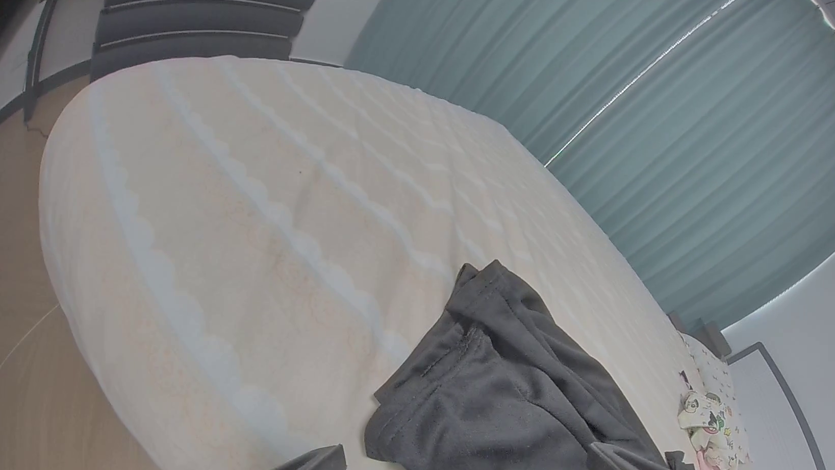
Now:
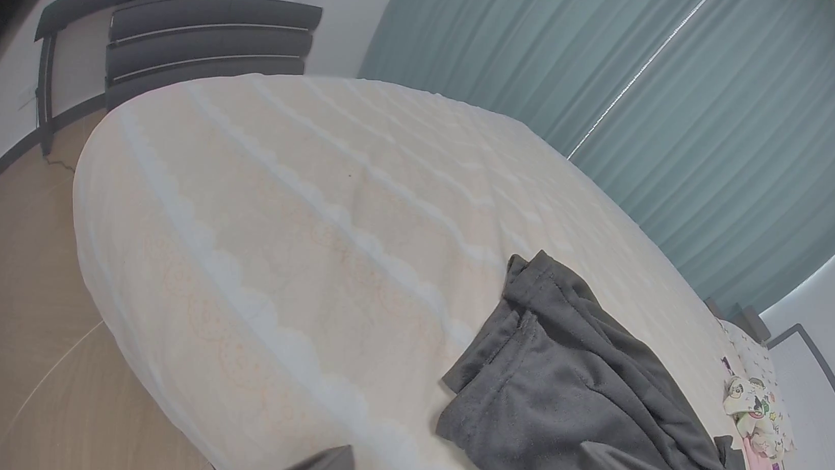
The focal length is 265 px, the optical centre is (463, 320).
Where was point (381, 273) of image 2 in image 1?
[315, 279]
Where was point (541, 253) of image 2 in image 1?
[495, 263]
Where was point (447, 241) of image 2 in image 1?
[393, 246]
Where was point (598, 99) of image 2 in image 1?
[581, 109]
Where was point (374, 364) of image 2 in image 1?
[296, 375]
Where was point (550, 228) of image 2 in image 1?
[511, 236]
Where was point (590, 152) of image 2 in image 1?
[570, 159]
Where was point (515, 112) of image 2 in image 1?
[498, 114]
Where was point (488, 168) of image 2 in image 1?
[454, 170]
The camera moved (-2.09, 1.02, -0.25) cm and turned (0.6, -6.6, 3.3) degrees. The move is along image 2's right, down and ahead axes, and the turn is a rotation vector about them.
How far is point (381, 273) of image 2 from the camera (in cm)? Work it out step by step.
Match in image 1: (315, 279)
Lens distortion: too large to triangulate
Depth by eye ~ 14.9 cm
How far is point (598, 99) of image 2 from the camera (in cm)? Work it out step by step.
Match in image 1: (581, 109)
Lens distortion: too large to triangulate
Depth by eye ~ 112.3 cm
